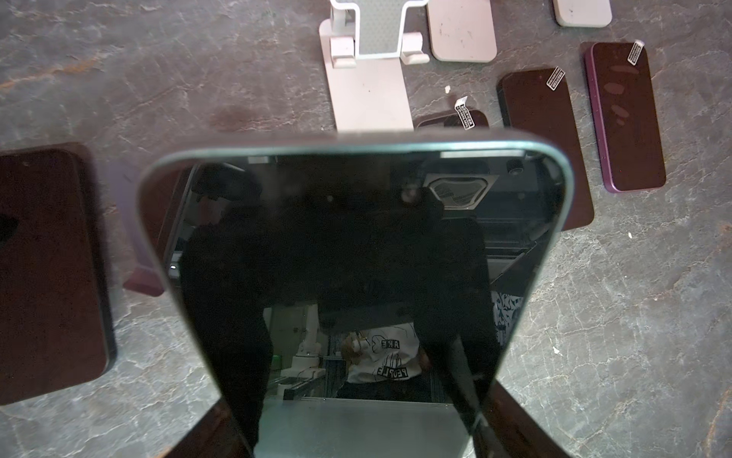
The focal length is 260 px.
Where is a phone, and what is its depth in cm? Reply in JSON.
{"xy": [621, 88], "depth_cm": 26.5}
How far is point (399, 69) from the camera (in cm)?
22.7
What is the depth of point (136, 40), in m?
0.199
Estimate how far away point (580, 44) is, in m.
0.274
